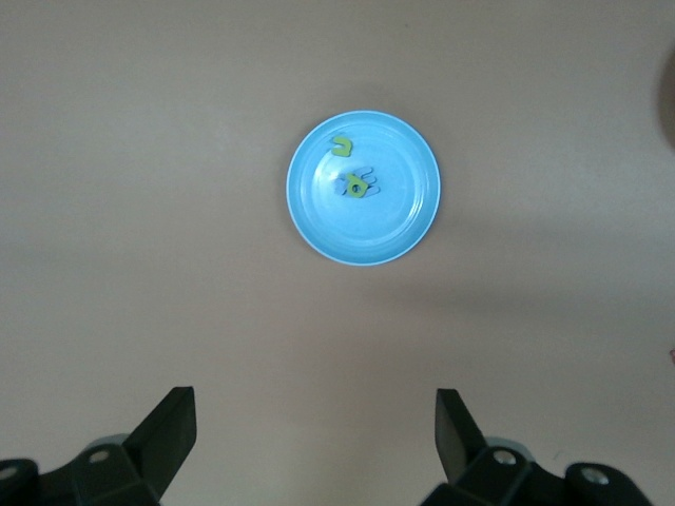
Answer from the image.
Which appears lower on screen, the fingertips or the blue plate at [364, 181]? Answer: the fingertips
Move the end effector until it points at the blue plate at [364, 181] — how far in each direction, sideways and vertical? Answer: right: 4.0 cm and up: 12.8 cm
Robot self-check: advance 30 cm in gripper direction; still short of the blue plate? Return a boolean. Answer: true
